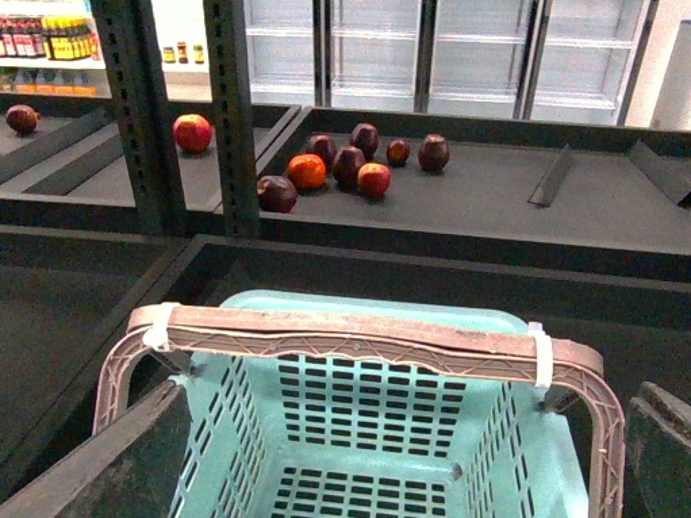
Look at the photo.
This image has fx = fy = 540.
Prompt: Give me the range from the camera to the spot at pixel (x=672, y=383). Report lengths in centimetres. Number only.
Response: 69.4

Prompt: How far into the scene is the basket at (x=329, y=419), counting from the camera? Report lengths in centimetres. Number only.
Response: 56.0

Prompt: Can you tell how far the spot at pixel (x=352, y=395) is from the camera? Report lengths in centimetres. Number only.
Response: 54.3

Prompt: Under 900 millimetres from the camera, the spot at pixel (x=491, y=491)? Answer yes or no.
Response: yes

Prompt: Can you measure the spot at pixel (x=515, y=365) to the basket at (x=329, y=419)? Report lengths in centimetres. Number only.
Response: 33.0

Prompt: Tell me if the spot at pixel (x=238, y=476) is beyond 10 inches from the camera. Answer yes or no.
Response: yes

